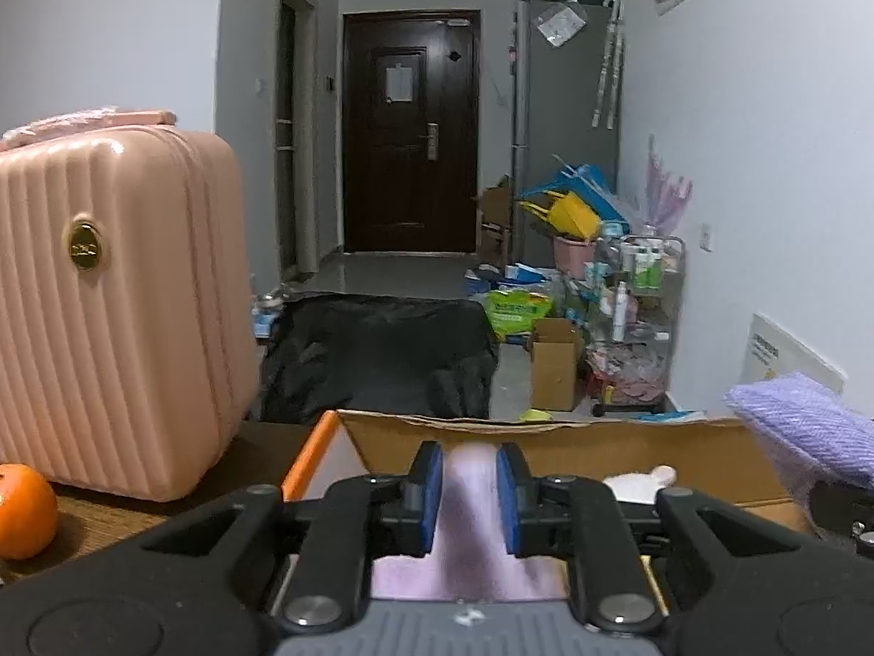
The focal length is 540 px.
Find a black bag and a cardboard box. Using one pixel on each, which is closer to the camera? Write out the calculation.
Black bag: pixel (337, 352), depth ≈ 113.6 cm
Cardboard box: pixel (556, 339), depth ≈ 207.0 cm
Compare the depths: 113.6 < 207.0
Closer to the camera: black bag
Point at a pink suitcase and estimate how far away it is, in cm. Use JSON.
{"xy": [78, 339], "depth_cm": 24.9}
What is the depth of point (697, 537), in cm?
7.5
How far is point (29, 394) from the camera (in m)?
0.259
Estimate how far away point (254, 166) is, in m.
2.783
